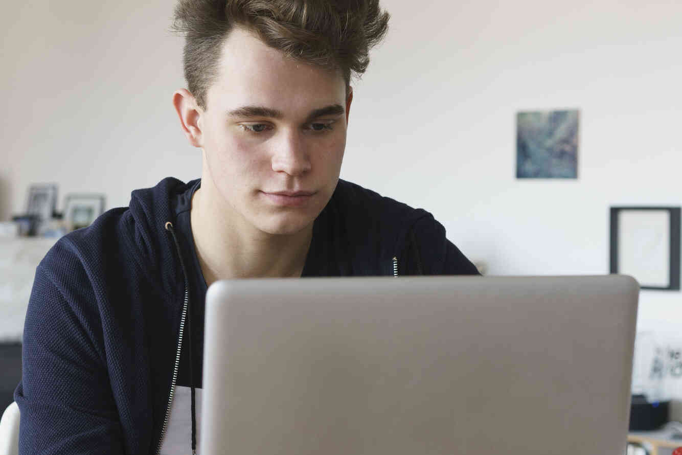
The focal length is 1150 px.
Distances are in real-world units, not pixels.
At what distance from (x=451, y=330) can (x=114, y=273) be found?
2.32 ft

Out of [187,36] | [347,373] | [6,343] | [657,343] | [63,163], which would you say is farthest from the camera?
[63,163]

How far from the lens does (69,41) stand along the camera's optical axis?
226 inches

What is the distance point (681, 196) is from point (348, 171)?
4.36ft

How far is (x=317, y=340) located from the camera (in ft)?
2.61

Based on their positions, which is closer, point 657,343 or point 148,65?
point 657,343

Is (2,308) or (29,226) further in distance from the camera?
(29,226)

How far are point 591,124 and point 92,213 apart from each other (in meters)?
2.74

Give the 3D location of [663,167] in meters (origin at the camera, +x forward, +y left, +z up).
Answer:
(3.52, -0.97, 0.18)

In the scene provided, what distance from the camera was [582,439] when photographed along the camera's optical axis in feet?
2.90

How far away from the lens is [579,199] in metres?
3.71

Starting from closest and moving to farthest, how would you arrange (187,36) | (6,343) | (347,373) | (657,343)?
(347,373), (187,36), (657,343), (6,343)

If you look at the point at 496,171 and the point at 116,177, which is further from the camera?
the point at 116,177

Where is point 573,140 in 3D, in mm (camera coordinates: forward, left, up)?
(3712, -742, 277)

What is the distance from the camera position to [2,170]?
20.6 feet

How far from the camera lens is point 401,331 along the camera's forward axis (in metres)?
0.81

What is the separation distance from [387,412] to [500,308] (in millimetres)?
112

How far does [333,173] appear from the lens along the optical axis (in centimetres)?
141

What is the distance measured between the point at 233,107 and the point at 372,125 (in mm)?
2941

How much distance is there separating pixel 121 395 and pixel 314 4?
53 centimetres

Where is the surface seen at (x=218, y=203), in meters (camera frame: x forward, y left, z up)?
(1.52, 0.16, 0.03)

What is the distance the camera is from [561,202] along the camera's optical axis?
12.3ft

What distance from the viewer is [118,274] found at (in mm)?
1438
